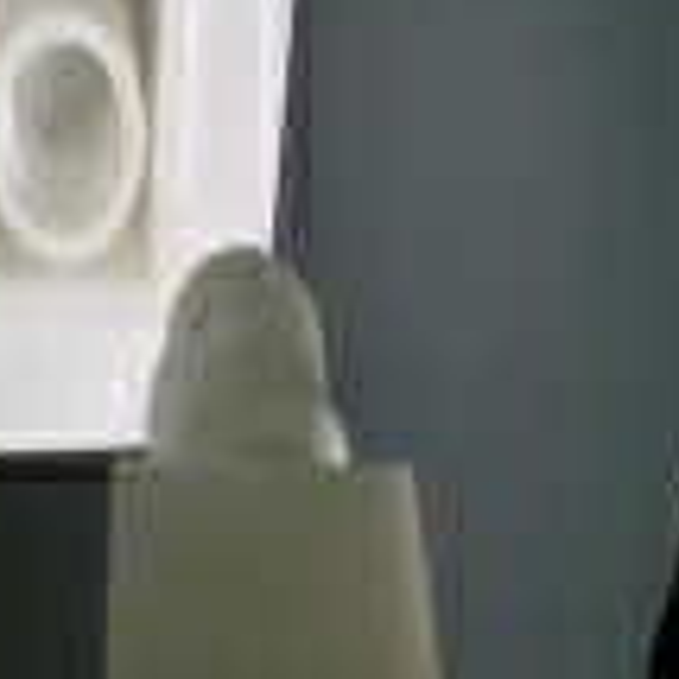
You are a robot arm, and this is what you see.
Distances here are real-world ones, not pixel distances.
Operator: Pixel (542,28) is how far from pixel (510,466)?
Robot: About 76 millimetres apart.
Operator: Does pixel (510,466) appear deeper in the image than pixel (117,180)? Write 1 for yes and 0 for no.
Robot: 1
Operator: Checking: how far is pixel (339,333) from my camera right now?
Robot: 268 millimetres, roughly.
